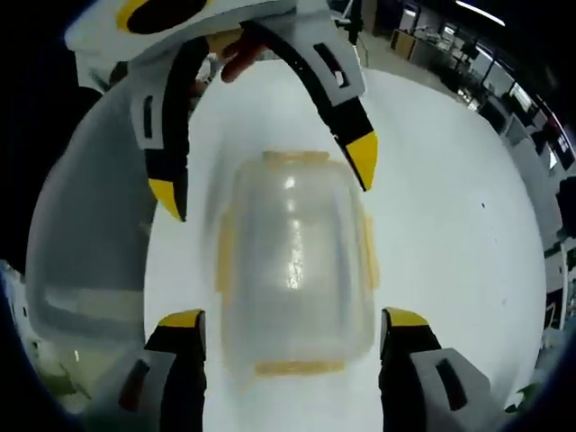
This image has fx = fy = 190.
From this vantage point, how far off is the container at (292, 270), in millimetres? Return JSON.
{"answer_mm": 199}
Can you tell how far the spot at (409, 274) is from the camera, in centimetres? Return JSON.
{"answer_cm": 19.6}
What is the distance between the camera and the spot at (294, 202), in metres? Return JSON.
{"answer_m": 0.230}
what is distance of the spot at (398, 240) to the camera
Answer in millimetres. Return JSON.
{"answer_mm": 213}
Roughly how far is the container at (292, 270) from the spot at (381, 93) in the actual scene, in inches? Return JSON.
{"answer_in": 17.9}
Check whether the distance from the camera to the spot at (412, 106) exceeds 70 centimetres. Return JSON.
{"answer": false}
